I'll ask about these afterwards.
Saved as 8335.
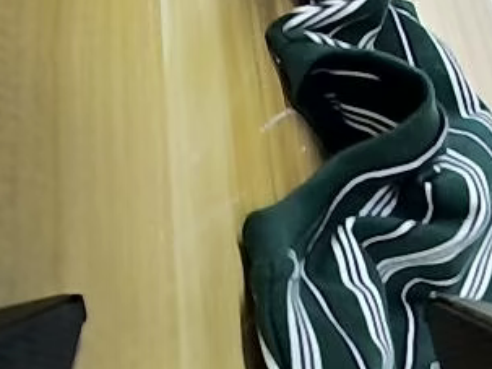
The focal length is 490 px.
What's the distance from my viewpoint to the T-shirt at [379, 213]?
20.4 cm
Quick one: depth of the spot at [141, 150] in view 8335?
15.9 cm
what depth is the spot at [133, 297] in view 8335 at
13.4 cm
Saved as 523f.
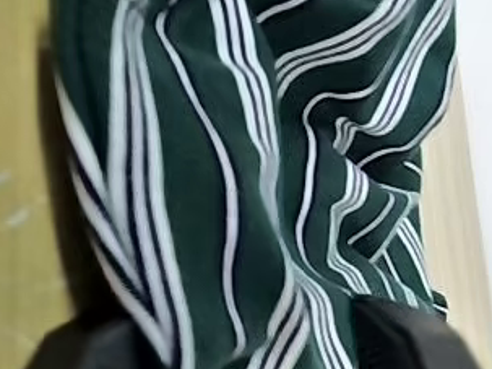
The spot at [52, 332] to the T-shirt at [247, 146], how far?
5.2 cm
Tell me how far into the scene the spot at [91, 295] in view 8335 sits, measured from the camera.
12.4 cm
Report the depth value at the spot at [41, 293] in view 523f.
8.9 cm
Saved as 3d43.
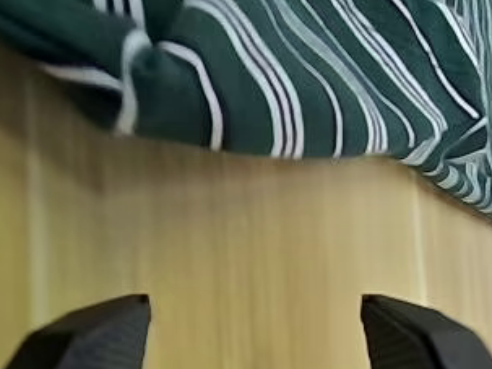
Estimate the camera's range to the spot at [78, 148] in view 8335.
14.0 cm
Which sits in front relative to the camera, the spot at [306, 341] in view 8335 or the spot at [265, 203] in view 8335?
the spot at [306, 341] in view 8335
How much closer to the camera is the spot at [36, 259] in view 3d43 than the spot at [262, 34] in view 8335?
15.3 cm
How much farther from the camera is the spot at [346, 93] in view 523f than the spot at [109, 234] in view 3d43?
5.5 cm
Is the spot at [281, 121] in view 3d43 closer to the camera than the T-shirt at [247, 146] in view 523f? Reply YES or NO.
NO
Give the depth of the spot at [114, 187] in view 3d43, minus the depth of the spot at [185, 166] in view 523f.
2.3 cm
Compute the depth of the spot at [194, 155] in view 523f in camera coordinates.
9.3 cm
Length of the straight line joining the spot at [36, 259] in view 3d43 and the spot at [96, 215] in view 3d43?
1.8 cm
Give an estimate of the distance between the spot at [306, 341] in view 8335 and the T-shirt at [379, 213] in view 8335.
7.1 cm
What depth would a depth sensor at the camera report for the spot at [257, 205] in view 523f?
9.8 cm
